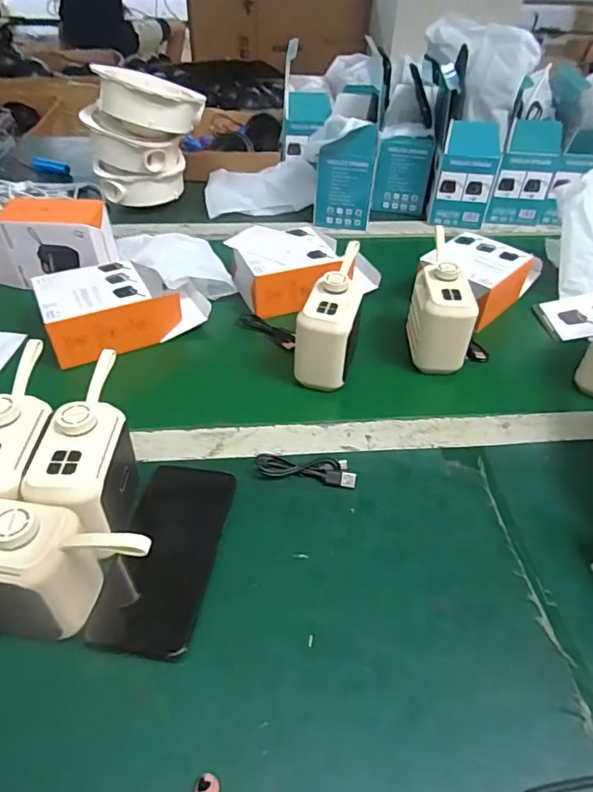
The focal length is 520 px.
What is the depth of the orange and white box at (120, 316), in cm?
60.6
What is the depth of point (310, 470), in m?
0.460
